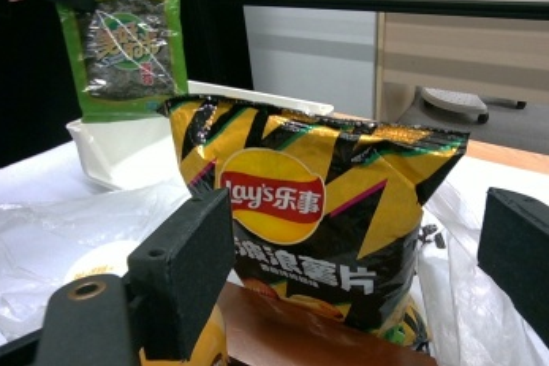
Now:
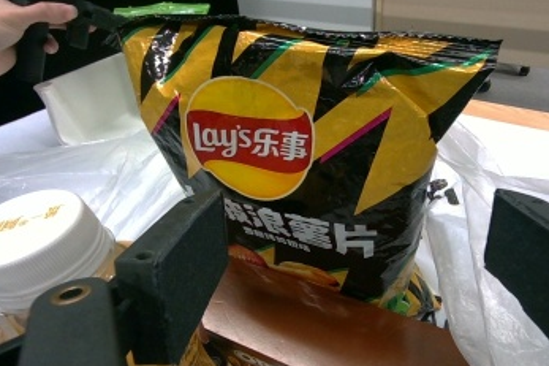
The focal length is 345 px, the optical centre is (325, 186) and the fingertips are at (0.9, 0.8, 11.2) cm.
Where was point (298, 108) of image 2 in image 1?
[313, 174]
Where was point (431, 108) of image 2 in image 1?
[417, 180]
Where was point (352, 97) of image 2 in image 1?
[356, 168]
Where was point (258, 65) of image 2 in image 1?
[283, 142]
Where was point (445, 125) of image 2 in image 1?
[429, 193]
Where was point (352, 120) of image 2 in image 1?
[356, 185]
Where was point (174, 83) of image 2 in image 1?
[212, 148]
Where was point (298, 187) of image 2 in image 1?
[310, 235]
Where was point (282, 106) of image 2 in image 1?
[300, 172]
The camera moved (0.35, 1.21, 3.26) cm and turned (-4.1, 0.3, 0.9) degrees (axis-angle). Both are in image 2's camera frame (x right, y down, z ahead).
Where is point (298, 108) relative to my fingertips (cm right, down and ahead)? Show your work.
Match in image 1: (313, 174)
Lens distortion: small
Corrected for the turn = (313, 174) rotated by (4.1, -0.3, -0.9) degrees = (311, 149)
Shift in y = 149 - 108 = 41 px
Pixels from centre = 149 - 186 = -37 px
Depth = (focal length × move down - pixels from centre × move ahead) / shift = (345 × 1.21 - (-37) × 3.26) / 41 = (417.45 - (-120.62)) / 41 = 538.07 / 41 = 13.1 cm
Right of the camera = (x - centre x) × depth / focal length = (298 - 325) × 13.1 / 345 = -1.0 cm
Down from the camera = (y - centre y) × depth / focal length = (108 - 186) × 13.1 / 345 = -3.0 cm
Offset = (right, down, depth) - fingertips = (-1.0, -3.0, 13.1) - (0.9, 0.8, 11.2) = (-1.9, -3.8, 1.9) cm
Between the fingers? no
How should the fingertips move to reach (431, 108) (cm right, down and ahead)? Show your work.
Match in image 1: (417, 180)
Lens distortion: small
Corrected for the turn = (417, 180) rotated by (4.1, -0.3, -0.9) degrees = (415, 154)
Shift in y = 154 - 108 = 46 px
Pixels from centre = 154 - 186 = -32 px
Depth = (focal length × move down - pixels from centre × move ahead) / shift = (345 × 1.21 - (-32) × 3.26) / 46 = (417.45 - (-104.32)) / 46 = 521.77 / 46 = 11.3 cm
Right of the camera = (x - centre x) × depth / focal length = (431 - 325) × 11.3 / 345 = 3.5 cm
Down from the camera = (y - centre y) × depth / focal length = (108 - 186) × 11.3 / 345 = -2.6 cm
Offset = (right, down, depth) - fingertips = (3.5, -2.6, 11.3) - (0.9, 0.8, 11.2) = (2.6, -3.4, 0.1) cm
Between the fingers? no
